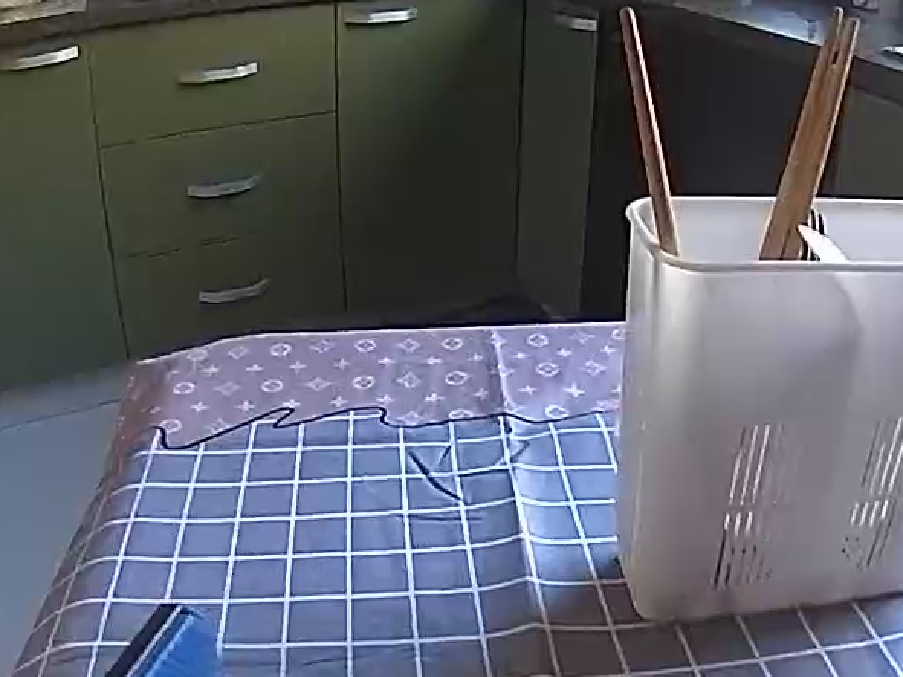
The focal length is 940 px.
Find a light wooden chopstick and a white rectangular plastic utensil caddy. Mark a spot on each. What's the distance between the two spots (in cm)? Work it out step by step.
Light wooden chopstick: at (813, 136), depth ~ 33.1 cm
White rectangular plastic utensil caddy: at (804, 405), depth ~ 32.3 cm
Difference across the image ~ 9.8 cm
Depth difference = 33.1 - 32.3 = 0.8 cm
Distance = sqrt(difference across the image**2 + depth difference**2) = sqrt(9.8**2 + 0.8**2) = 9.8 cm
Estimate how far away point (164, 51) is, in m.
1.505
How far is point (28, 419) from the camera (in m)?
1.677
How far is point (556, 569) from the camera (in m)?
0.398
